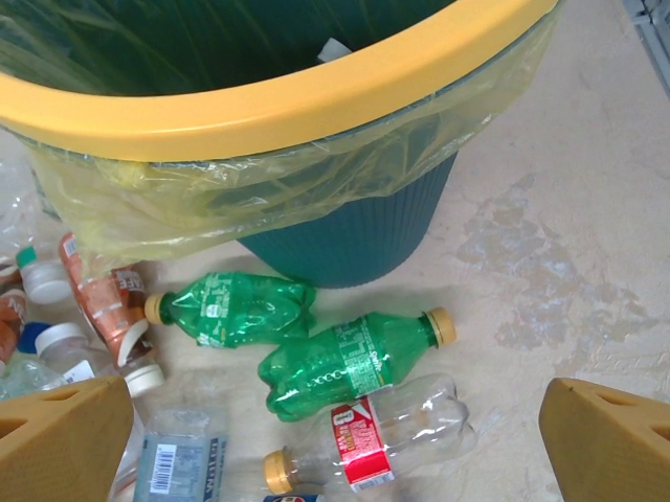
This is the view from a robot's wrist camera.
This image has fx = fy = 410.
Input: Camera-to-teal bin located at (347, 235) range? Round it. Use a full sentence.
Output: The camera is separated from the teal bin located at (347, 235) by 0.25 metres.
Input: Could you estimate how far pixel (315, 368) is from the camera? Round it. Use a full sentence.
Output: Pixel (315, 368) lies at roughly 0.32 metres from the camera.
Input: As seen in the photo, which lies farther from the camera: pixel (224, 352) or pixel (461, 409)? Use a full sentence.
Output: Of pixel (224, 352) and pixel (461, 409), the one with the larger depth is pixel (224, 352).
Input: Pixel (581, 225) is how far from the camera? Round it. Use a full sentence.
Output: Pixel (581, 225) is at a depth of 0.38 metres.
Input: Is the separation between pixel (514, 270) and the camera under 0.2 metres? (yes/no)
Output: no
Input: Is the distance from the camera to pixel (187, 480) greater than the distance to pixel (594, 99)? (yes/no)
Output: no
